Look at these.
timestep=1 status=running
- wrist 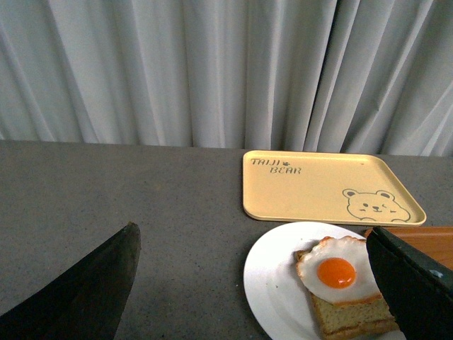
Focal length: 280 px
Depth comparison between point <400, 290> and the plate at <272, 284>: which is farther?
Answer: The plate at <272, 284>
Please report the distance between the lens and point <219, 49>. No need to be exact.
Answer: 56 centimeters
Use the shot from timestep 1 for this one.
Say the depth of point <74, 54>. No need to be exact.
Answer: 56 centimeters
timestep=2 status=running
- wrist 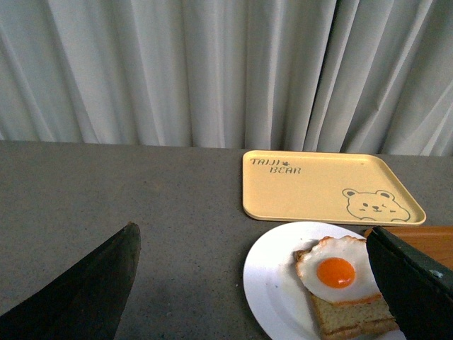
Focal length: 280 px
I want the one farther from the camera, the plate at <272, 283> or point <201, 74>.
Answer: Point <201, 74>
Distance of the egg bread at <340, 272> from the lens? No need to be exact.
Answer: 34 centimeters
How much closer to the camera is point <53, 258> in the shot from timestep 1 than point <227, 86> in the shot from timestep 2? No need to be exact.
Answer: 22 centimeters
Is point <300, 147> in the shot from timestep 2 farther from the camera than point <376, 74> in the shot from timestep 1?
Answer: Yes
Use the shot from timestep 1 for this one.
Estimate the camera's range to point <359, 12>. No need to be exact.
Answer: 50 centimeters
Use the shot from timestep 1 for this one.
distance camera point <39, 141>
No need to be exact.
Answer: 72 centimeters
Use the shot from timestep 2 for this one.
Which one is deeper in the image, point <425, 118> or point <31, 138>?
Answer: Point <31, 138>
